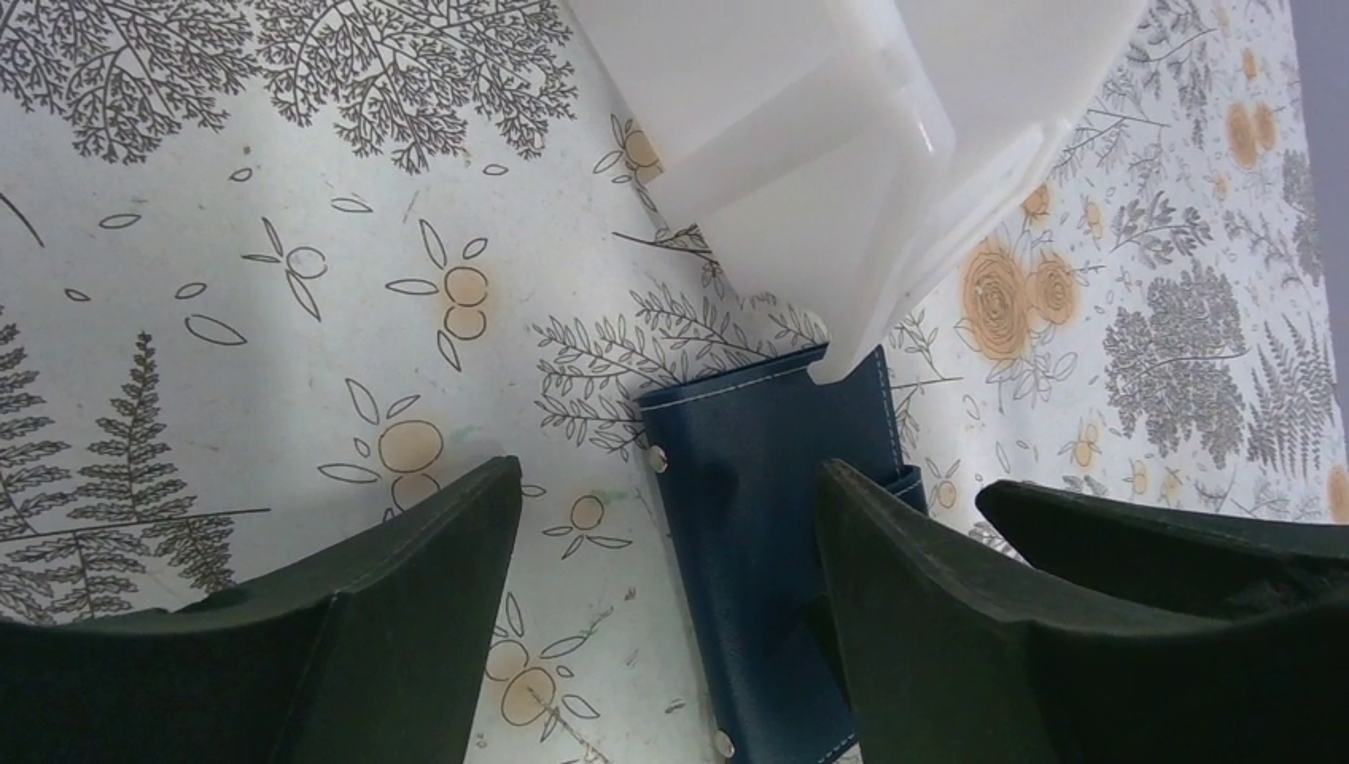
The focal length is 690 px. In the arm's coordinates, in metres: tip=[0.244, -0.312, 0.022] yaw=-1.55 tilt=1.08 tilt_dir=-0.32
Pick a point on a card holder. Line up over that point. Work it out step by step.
Card holder: at (746, 428)
Where the gripper would land: (623, 473)
Error right in the image: about 0.024 m
Error up in the image: about 0.011 m
Image right, in the arm's axes = (cos(yaw), sin(yaw)) = (cos(-1.55), sin(-1.55)) = (0.021, -1.000)
Image up, in the arm's axes = (-sin(yaw), cos(yaw)) = (1.000, 0.021)
Move = error right * image right + error up * image up = 0.024 * (0.021, -1.000) + 0.011 * (1.000, 0.021) = (0.012, -0.024) m
Goal = tip + move = (0.244, -0.312) + (0.012, -0.024) = (0.256, -0.336) m
Length of the move = sqrt(0.012^2 + (-0.024)^2) = 0.027 m
Lined up already (within 0.02 m)? 0.027 >= 0.02, so no
